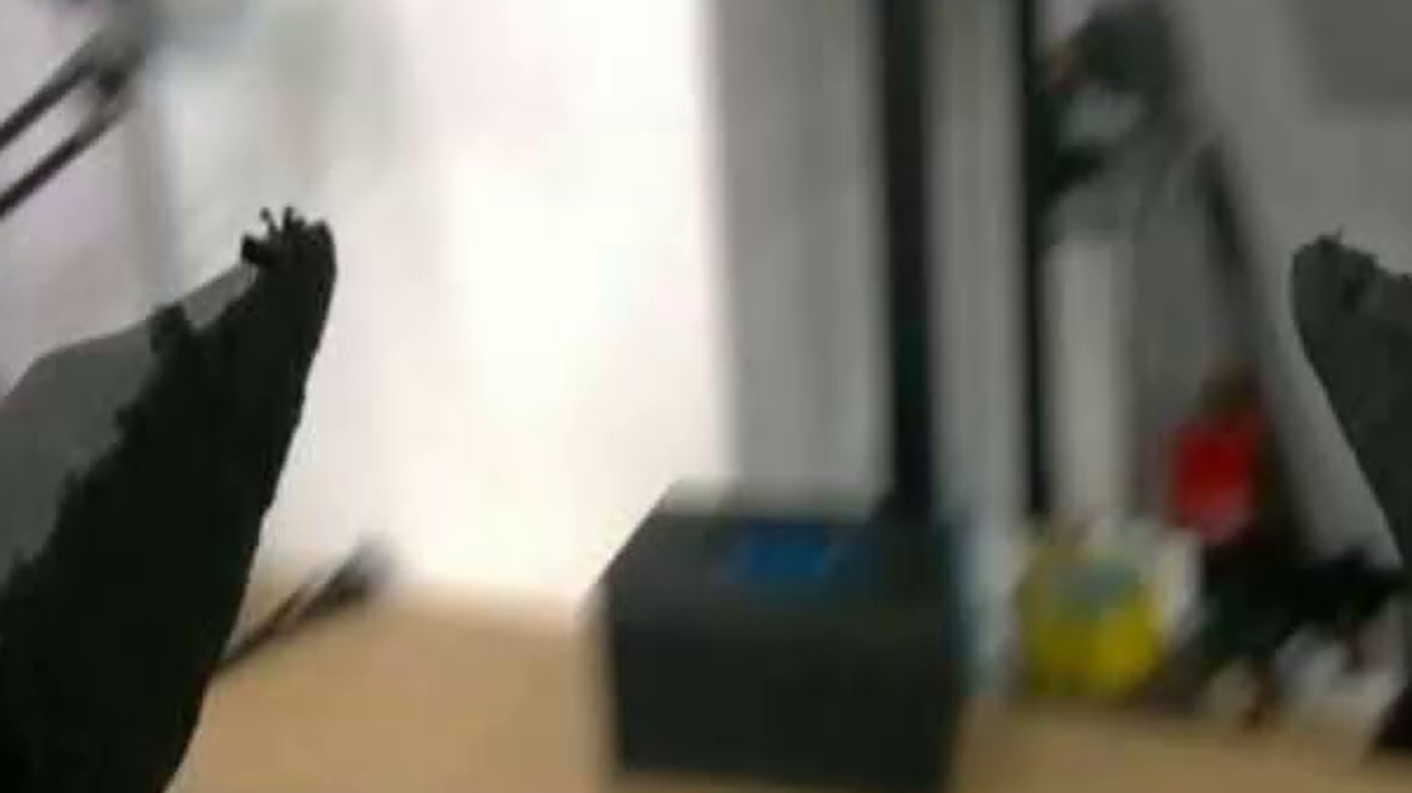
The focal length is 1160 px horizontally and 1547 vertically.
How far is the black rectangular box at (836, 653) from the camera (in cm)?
64.1
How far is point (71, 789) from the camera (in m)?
0.079
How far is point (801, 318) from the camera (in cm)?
87.7
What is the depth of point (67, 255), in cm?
101.1
